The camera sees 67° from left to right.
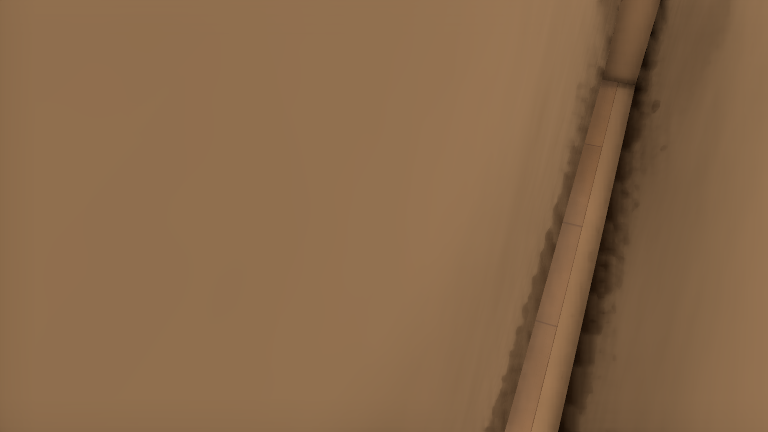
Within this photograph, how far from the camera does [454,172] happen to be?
16.5 centimetres

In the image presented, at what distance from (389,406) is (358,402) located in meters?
0.032

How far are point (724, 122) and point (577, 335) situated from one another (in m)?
1.048

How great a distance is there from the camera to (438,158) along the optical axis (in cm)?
14.4

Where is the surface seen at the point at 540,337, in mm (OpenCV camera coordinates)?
(354, 275, 1307)

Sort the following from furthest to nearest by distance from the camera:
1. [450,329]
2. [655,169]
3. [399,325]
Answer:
[655,169], [450,329], [399,325]

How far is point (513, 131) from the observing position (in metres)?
0.256

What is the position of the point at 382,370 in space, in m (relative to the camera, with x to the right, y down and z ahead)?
(0.000, 0.038, 0.143)

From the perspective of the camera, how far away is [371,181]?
0.103 meters

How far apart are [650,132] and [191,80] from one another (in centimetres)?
86.0

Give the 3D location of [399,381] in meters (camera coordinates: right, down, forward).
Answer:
(0.004, 0.047, 0.163)

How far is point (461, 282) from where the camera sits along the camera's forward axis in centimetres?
22.3

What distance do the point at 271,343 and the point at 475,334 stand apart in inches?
9.36

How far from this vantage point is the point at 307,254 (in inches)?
3.37

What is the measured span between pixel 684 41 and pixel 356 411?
691 millimetres

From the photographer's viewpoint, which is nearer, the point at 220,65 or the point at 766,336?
the point at 220,65

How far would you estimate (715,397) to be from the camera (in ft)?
0.724

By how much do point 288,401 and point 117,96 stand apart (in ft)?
0.201

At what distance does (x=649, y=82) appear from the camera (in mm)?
1126

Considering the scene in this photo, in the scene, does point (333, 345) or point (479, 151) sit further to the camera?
point (479, 151)

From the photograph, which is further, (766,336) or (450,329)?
(450,329)

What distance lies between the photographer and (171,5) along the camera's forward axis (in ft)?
0.159

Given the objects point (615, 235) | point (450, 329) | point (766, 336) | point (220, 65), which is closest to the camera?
point (220, 65)
